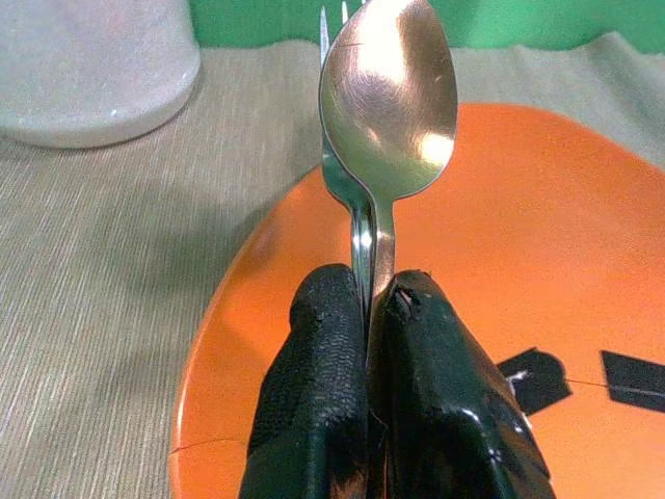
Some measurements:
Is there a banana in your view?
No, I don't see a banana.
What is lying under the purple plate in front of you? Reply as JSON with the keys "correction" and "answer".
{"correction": "The plate is orange, not purple.", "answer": "A greyish-beige ribbed cloth"}
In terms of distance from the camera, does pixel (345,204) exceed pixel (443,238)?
No
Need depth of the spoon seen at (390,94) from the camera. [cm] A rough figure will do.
11 cm from the camera.
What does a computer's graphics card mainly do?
Renders images for the display
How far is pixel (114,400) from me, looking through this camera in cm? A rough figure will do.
Pixel (114,400) sits about 13 cm away.
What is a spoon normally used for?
Scooping, stirring and eating food
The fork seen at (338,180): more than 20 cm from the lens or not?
No
